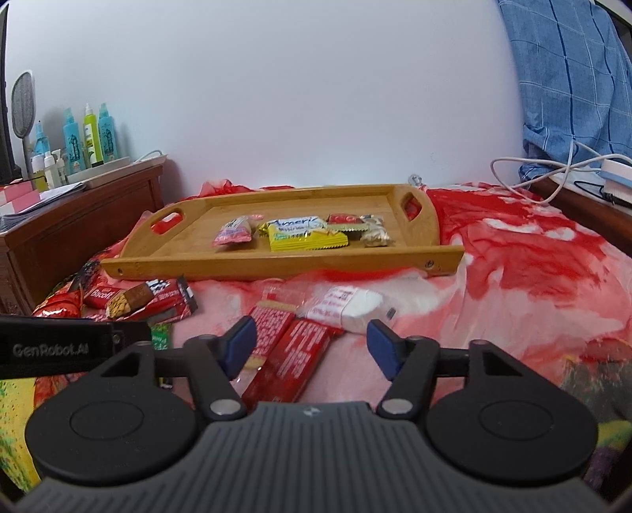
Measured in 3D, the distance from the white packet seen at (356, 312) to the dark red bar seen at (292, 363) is 5 centimetres.
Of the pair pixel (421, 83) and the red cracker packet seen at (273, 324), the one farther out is pixel (421, 83).
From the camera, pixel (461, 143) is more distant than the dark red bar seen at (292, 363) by 47 centimetres.
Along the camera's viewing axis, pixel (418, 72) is 58 centimetres out.
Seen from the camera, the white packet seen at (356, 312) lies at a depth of 19 centimetres.
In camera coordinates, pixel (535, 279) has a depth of 22 centimetres.
